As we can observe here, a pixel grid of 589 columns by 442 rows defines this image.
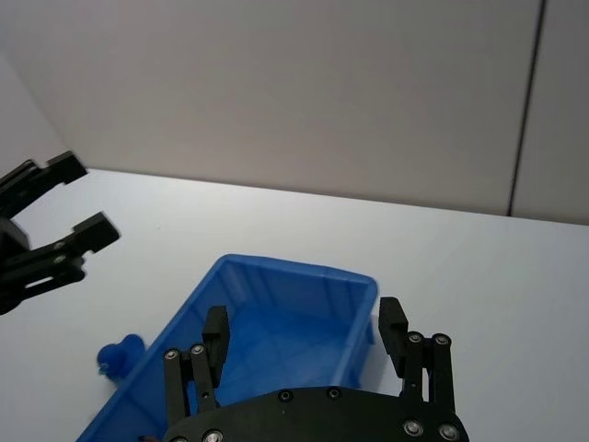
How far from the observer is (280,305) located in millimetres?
410

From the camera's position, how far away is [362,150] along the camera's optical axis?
514 millimetres

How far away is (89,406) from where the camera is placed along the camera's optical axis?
38.6 cm

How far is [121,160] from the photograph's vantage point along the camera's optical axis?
81.9 cm

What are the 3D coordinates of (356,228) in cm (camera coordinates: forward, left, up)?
(50.1, -8.8, -1.0)

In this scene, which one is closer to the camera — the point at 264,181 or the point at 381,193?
the point at 381,193

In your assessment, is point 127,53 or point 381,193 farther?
point 127,53

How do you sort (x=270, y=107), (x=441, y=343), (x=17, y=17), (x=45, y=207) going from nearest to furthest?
(x=441, y=343) < (x=270, y=107) < (x=17, y=17) < (x=45, y=207)

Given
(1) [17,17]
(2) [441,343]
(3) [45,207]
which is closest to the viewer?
(2) [441,343]

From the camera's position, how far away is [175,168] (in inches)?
29.46

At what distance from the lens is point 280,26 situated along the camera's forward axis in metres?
0.451

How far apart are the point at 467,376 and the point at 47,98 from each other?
3.084 ft

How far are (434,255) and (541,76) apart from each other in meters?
0.214

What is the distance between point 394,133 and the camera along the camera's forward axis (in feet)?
1.550

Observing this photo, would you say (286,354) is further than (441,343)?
Yes

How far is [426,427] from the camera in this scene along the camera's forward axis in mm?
101

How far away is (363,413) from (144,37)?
0.623 m

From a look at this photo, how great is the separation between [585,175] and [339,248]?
287 millimetres

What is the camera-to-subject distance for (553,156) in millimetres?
397

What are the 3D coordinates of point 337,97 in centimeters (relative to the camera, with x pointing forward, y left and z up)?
(47.9, -5.9, 16.5)

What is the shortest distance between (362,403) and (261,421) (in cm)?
3.0

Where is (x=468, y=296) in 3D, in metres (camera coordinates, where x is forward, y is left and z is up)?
(0.379, -0.185, -0.079)

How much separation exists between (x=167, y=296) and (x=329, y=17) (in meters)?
0.402
